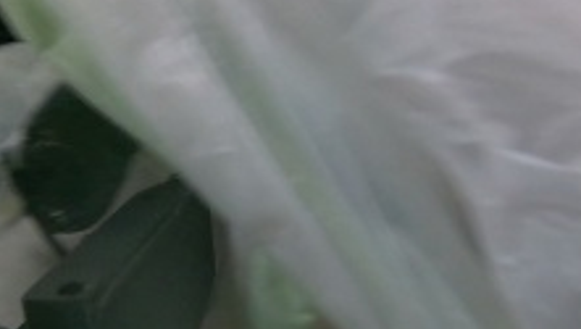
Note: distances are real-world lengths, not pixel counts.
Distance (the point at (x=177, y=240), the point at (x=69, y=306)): 2.0 cm
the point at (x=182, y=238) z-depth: 8.5 cm
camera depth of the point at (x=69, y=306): 6.6 cm
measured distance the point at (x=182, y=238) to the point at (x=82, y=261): 1.5 cm
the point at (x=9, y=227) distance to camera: 10.1 cm
